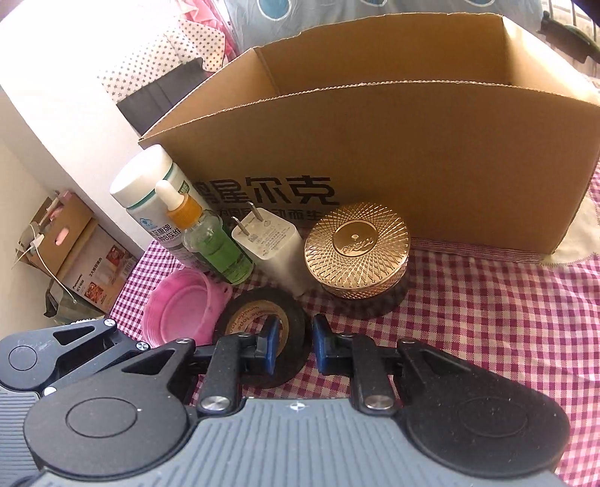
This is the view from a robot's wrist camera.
Between the spot at [377, 386] and the spot at [351, 130], which is at greater depth?
A: the spot at [351, 130]
B: the spot at [377, 386]
A
Which of these two is further from the camera: the spot at [74, 200], the spot at [276, 70]?
A: the spot at [276, 70]
B: the spot at [74, 200]
B
From the viewpoint of this shot, is the spot at [220, 208] under 20 in away?
A: Yes
B: No
A
How long would a straight line from the spot at [276, 70] to the spot at [377, 386] be?
A: 7.1 in
B: 13.7 in
B
Could you estimate how far the spot at [504, 354] is from the camera?
A: 12.0 in
B: 7.2 in
C: 20.0 in
D: 4.3 in
D
From where this photo was taken, how far away is the spot at [333, 147]?
A: 8.3 in
B: 5.2 in
B
